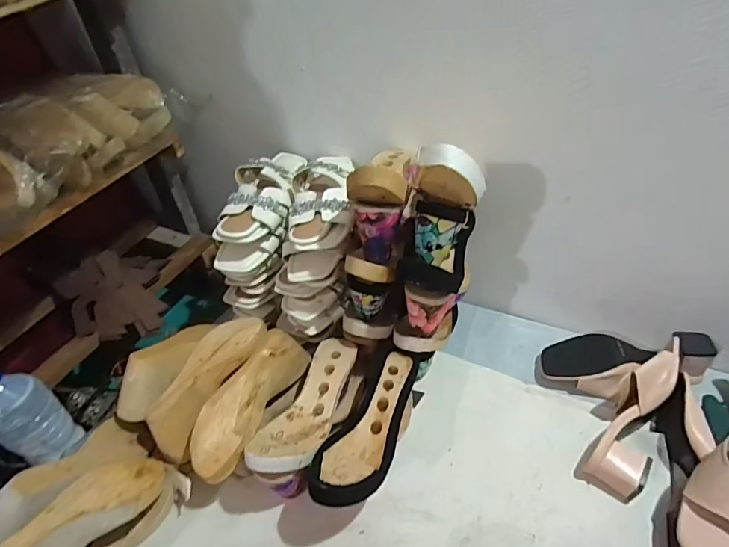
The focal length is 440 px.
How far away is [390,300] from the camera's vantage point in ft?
2.358

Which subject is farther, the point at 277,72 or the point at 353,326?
the point at 277,72

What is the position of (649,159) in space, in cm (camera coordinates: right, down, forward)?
(36.8, -14.7, 57.4)

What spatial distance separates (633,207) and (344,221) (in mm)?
401

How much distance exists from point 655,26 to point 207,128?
2.289 feet

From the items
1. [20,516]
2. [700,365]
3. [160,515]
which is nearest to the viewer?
[20,516]

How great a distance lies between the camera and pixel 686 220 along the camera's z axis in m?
0.589

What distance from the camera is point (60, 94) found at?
0.700m

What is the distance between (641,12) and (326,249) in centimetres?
47.1

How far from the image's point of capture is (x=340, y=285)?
71.2cm

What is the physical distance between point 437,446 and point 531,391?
17.7 cm

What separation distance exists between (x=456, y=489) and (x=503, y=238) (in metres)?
0.391

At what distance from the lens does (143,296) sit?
86.1 cm

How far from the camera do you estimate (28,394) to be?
0.631 m

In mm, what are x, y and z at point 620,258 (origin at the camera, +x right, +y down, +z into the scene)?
(382, -22, 664)

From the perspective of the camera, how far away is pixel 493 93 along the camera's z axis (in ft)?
2.065

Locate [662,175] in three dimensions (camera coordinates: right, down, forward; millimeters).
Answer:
(384, -126, 574)

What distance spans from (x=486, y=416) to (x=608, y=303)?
27.2 centimetres

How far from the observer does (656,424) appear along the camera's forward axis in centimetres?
63.7

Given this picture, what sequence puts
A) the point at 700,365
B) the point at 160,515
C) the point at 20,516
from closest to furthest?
1. the point at 20,516
2. the point at 160,515
3. the point at 700,365

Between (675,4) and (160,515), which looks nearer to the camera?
(675,4)

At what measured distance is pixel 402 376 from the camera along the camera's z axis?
24.61 inches

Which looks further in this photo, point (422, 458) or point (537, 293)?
point (537, 293)
